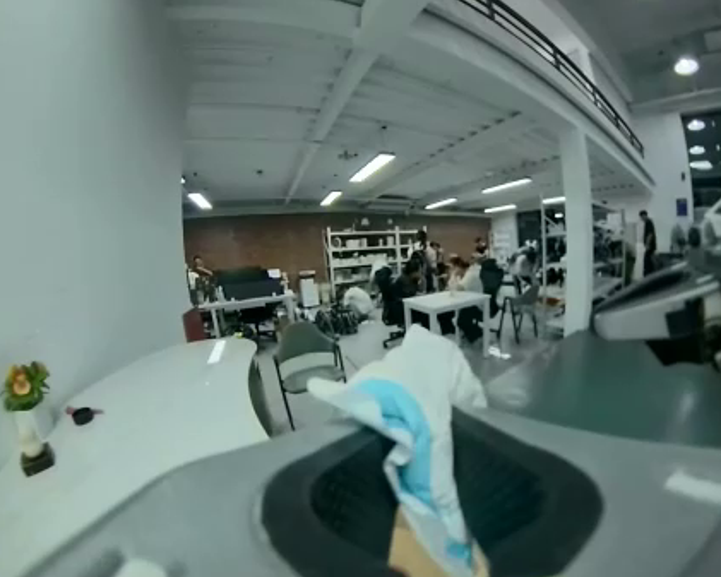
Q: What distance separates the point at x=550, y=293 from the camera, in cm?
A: 294.3 centimeters
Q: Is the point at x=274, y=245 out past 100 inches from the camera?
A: yes
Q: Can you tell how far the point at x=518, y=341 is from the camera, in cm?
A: 290.7 centimeters
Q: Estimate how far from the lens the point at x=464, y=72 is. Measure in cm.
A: 144.8 centimeters
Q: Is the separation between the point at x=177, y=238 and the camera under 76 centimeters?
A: no
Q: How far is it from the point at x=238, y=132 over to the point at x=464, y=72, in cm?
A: 261.2 centimeters
